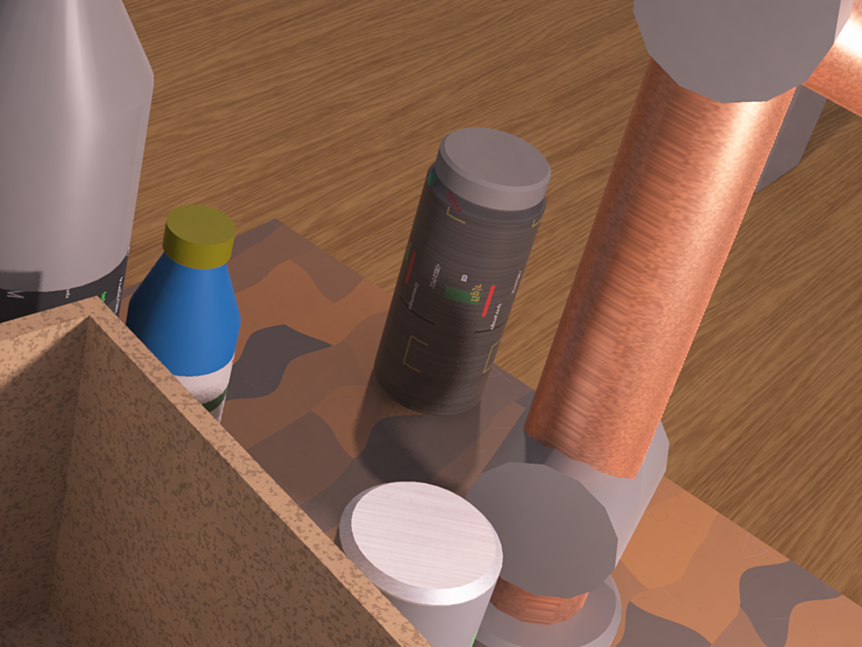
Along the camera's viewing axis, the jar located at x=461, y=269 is 80 cm out.
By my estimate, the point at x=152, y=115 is 260 cm from the camera.
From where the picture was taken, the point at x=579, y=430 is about 64 cm away.
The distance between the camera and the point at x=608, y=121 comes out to 297 cm.
